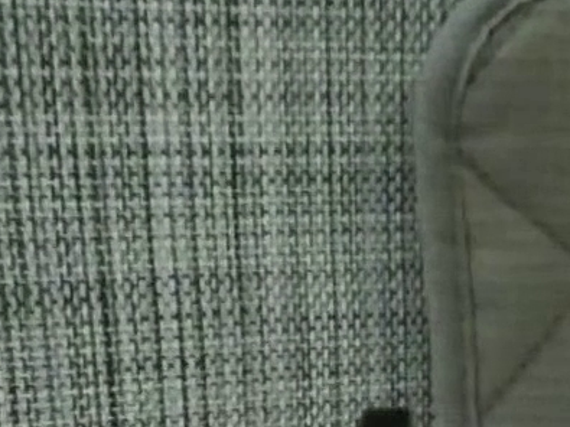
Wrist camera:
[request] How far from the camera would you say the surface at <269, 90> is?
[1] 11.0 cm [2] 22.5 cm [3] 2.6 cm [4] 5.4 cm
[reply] [2] 22.5 cm
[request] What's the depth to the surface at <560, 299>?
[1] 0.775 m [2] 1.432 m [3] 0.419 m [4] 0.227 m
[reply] [4] 0.227 m
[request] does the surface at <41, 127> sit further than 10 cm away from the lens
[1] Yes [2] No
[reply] [1] Yes
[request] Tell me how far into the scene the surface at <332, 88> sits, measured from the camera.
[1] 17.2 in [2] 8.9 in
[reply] [2] 8.9 in
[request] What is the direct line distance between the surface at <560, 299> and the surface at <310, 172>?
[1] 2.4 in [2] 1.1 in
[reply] [1] 2.4 in
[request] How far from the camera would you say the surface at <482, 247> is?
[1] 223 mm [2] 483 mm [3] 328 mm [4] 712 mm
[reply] [1] 223 mm
